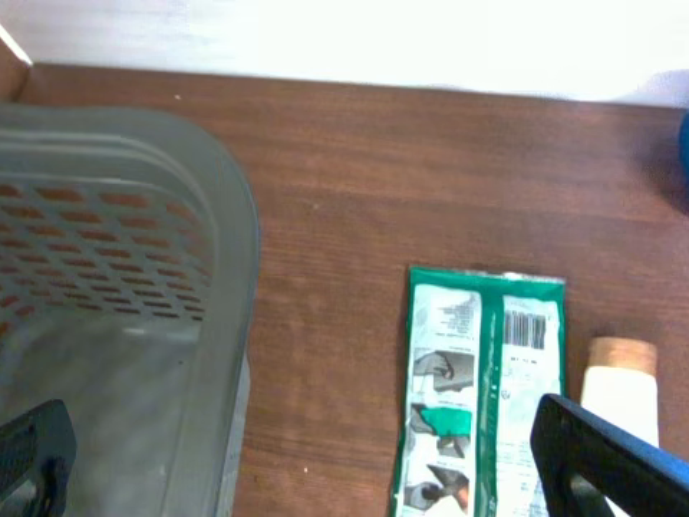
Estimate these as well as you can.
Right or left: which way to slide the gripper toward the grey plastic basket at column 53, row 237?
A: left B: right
A

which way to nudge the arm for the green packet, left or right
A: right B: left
A

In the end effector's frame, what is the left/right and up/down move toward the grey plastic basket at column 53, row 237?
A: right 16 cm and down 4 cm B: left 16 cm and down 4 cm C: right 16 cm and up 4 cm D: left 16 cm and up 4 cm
B

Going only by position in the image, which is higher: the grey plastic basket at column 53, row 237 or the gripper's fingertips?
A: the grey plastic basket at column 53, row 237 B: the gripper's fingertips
A

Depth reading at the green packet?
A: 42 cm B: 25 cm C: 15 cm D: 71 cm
A

